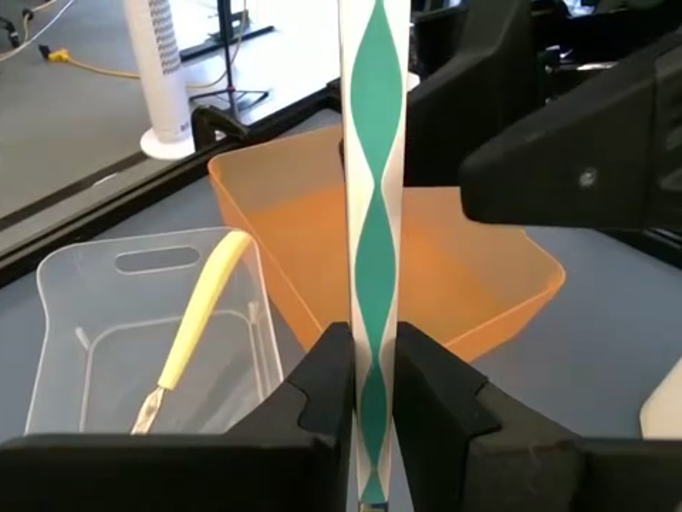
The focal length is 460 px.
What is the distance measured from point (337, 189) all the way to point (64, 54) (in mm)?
2922

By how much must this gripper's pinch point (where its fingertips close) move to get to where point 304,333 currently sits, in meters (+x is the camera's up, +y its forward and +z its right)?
(-0.035, 0.219, -0.033)

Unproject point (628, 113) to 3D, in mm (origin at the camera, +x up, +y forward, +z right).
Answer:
(25, 82, 50)

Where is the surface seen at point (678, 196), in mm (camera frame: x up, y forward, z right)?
(11, 87, 63)

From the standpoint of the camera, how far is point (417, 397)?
0.260ft

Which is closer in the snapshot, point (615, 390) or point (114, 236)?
point (615, 390)

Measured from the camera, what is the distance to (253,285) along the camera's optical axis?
341 millimetres

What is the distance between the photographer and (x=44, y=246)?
15.03 inches

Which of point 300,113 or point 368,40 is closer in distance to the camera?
point 368,40

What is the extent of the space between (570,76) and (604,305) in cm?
32.6

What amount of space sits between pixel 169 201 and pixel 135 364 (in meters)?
0.187

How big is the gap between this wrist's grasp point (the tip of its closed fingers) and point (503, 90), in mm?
77

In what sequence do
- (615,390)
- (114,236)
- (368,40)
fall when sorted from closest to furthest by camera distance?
(368,40) → (615,390) → (114,236)

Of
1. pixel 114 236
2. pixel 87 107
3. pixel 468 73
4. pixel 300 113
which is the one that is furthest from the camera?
pixel 87 107

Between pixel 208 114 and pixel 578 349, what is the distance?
1.455 ft

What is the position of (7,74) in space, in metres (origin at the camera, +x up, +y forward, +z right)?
(0.997, 2.449, -1.834)

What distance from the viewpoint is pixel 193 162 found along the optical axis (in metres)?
0.482

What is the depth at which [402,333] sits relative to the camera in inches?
3.84

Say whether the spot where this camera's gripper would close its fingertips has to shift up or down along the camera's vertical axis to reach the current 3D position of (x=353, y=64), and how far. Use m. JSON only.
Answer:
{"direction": "up", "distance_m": 0.052}

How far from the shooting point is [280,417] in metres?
0.062

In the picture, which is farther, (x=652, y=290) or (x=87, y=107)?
(x=87, y=107)

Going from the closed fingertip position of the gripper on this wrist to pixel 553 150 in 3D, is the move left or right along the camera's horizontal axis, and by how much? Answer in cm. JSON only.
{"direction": "right", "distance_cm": 3.2}

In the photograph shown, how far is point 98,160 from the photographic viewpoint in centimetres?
195.3

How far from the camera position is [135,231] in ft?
1.383

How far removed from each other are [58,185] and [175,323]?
5.932ft

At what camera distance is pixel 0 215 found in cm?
167.0

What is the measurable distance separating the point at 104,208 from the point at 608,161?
1.410 feet
